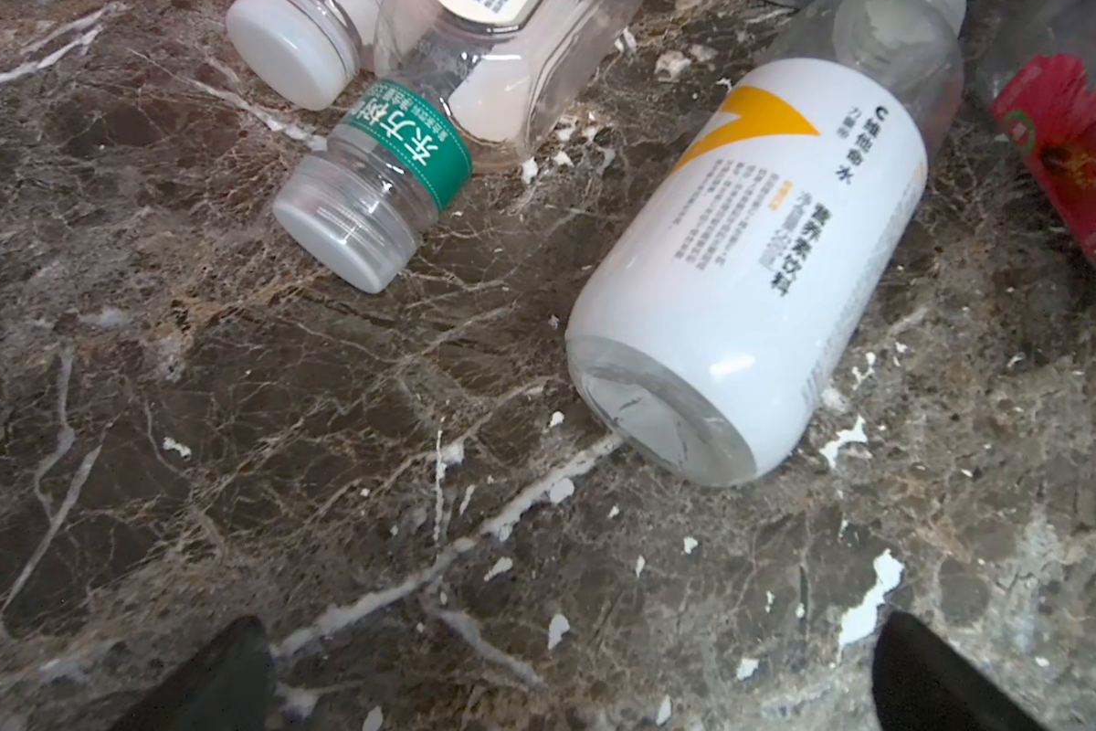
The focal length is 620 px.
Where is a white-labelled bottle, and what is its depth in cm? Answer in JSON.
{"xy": [721, 304], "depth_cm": 14.1}
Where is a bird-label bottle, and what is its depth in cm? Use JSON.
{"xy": [502, 23], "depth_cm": 18.3}
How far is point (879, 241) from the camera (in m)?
0.163
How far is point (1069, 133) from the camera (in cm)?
21.4
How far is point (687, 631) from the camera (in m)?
0.178
